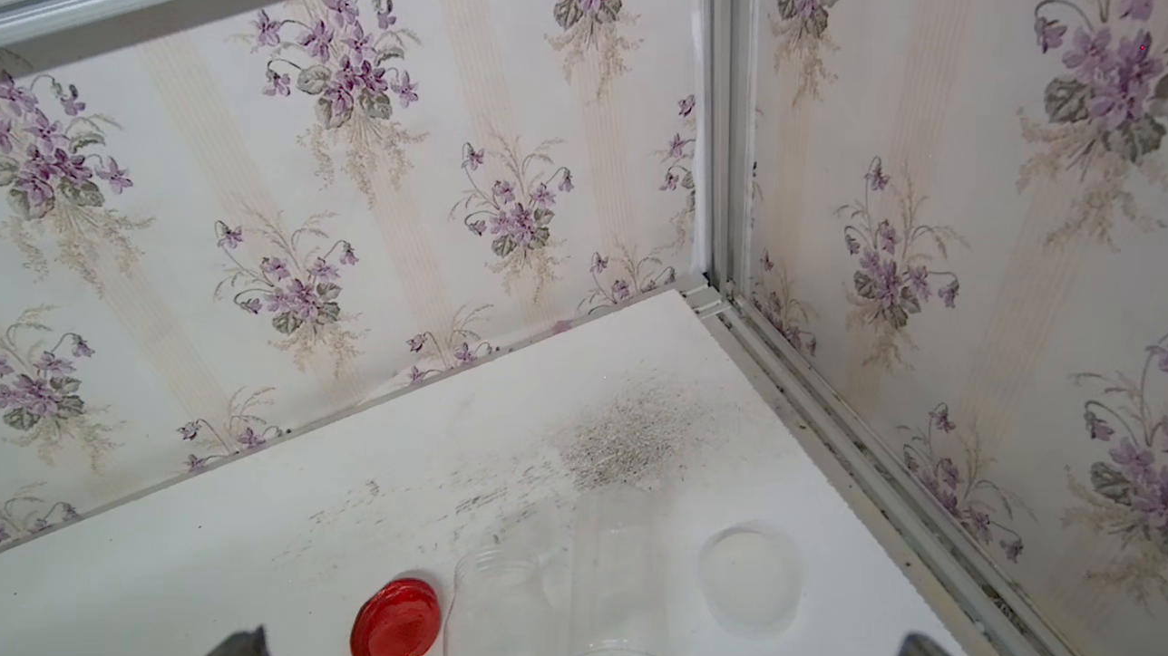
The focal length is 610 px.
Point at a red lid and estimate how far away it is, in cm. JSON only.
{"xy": [397, 625], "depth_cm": 45.1}
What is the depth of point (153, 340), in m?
0.547
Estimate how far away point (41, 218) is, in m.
0.470
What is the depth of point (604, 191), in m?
0.632
